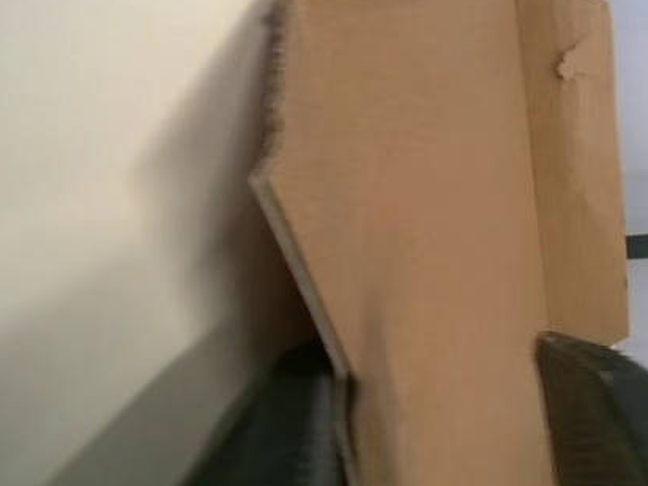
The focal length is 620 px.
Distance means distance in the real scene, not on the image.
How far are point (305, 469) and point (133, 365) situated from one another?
2.6cm

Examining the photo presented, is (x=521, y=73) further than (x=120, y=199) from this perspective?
Yes

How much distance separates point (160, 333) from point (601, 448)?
55 millimetres

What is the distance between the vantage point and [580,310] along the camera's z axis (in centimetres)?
33.9

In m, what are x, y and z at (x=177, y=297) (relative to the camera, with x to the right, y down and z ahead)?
(-0.019, 0.007, 0.081)

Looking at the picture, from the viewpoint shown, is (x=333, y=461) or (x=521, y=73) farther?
(x=521, y=73)

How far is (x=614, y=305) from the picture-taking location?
0.336 m

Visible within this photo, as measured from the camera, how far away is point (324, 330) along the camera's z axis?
0.269ft

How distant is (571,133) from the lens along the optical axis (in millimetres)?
298

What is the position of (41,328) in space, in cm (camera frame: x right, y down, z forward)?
(-3.0, 0.9, 6.9)

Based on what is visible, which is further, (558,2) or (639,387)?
(558,2)

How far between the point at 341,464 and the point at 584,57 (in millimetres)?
267

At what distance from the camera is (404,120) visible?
0.465 feet

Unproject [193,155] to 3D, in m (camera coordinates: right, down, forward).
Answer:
(-0.017, -0.011, 0.083)

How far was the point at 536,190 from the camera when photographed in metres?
0.311

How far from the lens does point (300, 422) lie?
0.225ft

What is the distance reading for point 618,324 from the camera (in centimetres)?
34.1

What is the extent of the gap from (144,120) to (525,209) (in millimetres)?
244

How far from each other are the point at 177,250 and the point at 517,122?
231 millimetres

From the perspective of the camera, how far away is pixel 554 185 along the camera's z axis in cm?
31.0

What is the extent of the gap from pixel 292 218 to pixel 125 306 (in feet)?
0.074
